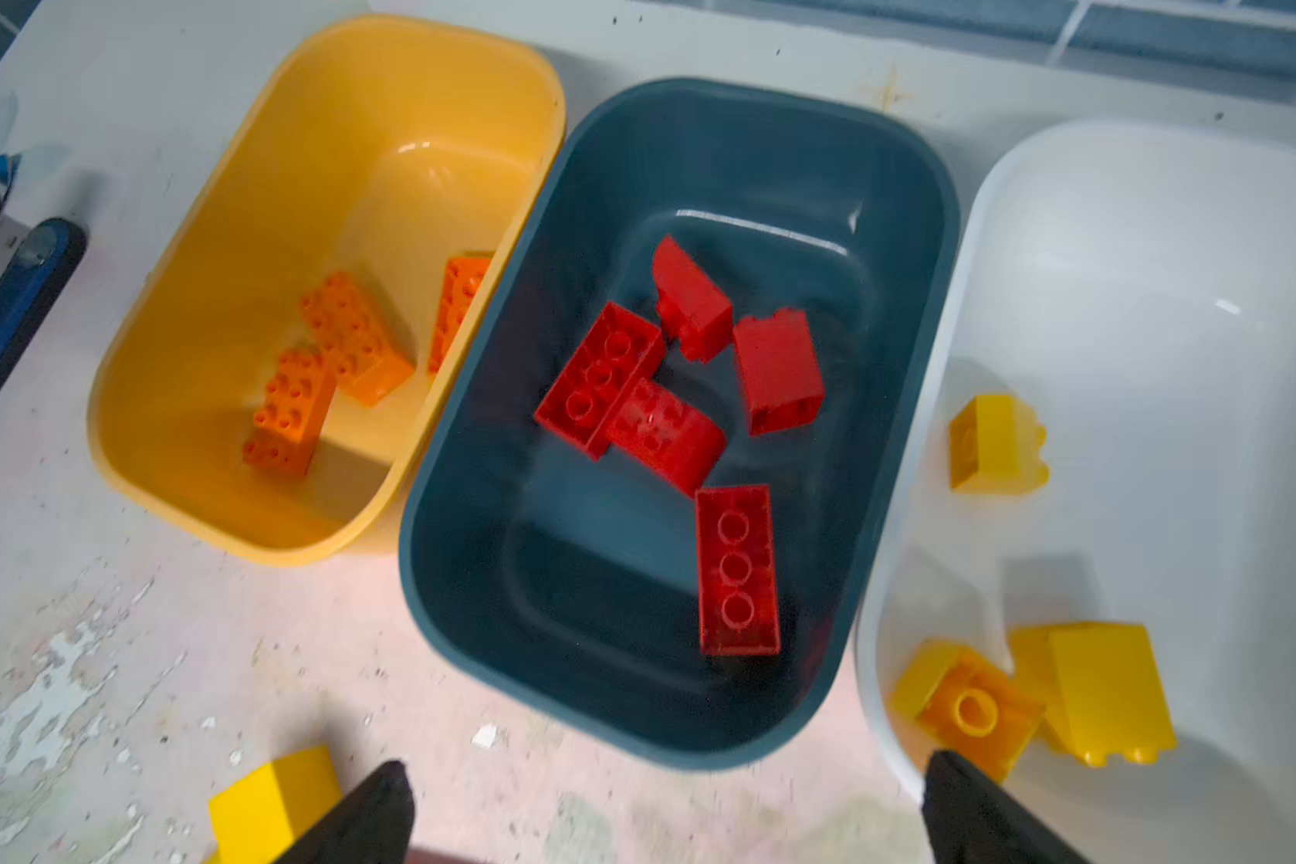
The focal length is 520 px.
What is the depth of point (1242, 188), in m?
0.196
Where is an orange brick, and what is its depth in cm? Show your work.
Location: (368, 364)
Endpoints: (321, 287), (387, 393)
Apparent size = √((387 − 321)² + (393 − 287)²) = 125 px
Actual size ≈ 6.5 cm
Depth = focal length × actual size ÷ apparent size = 520 × 6.5 ÷ 125 = 27.0 cm
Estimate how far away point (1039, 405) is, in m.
0.236
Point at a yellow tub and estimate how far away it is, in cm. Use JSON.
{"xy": [384, 165], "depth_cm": 31.3}
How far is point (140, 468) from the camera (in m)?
0.232
